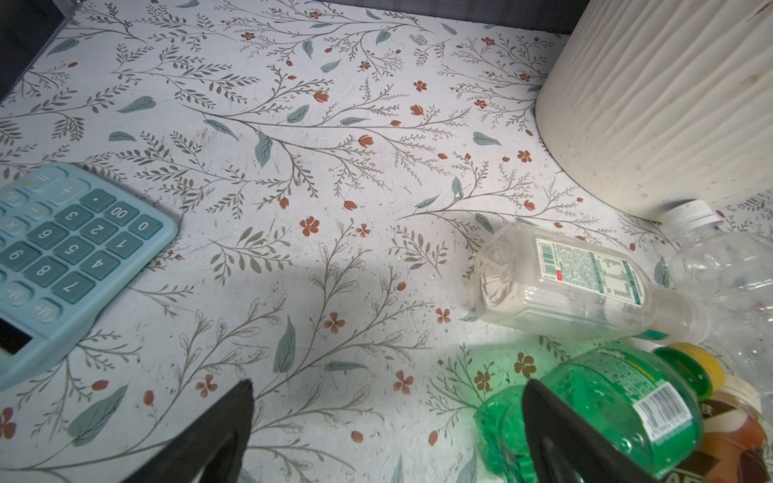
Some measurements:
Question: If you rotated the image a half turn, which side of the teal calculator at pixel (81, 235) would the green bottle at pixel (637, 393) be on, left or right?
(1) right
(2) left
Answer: (2) left

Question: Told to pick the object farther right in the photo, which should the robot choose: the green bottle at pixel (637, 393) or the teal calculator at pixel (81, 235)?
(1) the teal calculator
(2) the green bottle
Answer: (2) the green bottle

